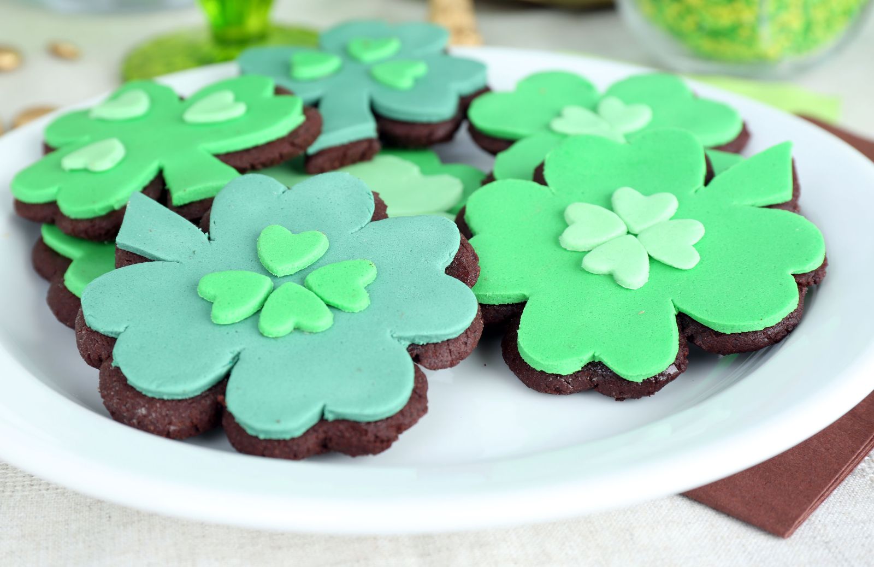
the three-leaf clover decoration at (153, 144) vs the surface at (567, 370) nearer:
the surface at (567, 370)
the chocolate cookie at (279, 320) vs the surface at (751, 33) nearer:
the chocolate cookie at (279, 320)
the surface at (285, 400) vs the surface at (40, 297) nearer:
the surface at (285, 400)
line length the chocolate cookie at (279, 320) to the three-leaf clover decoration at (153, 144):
2.9 inches
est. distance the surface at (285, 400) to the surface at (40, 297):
3.1 inches
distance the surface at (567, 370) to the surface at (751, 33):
7.4 inches
